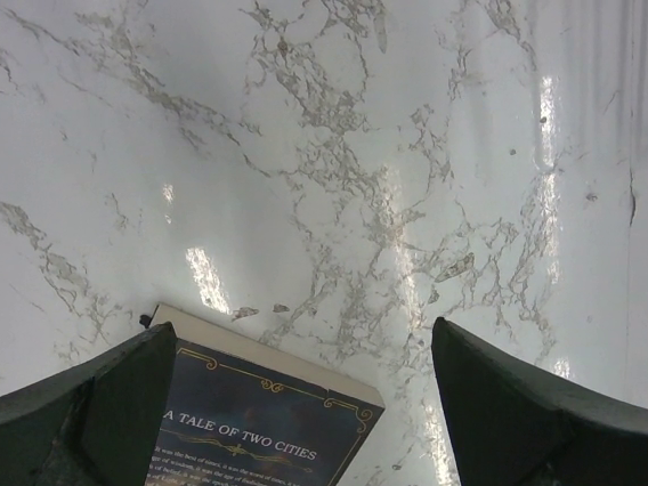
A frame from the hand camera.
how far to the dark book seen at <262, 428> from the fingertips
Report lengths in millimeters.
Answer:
131
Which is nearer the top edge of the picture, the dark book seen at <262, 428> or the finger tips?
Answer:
the finger tips
